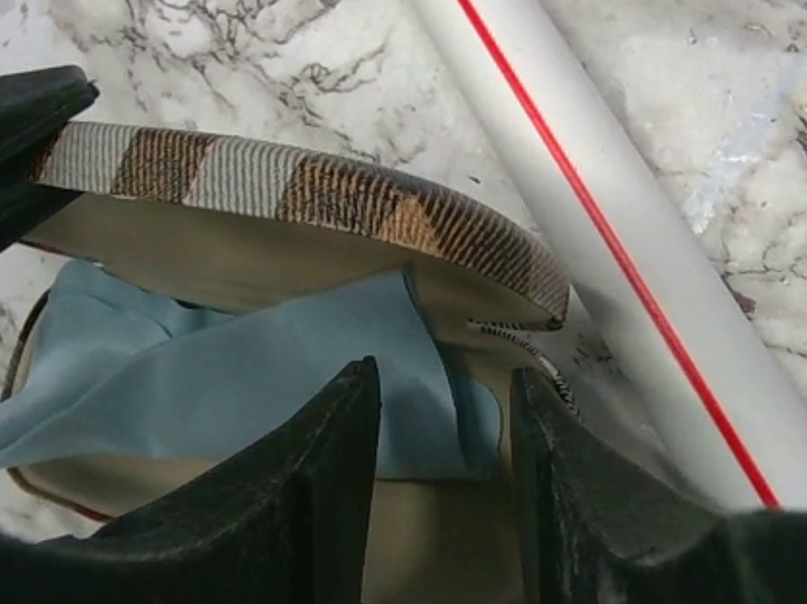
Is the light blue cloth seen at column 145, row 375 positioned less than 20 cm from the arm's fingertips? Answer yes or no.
yes

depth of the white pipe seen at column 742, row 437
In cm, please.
12.6

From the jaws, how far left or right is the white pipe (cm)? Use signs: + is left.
-5.1

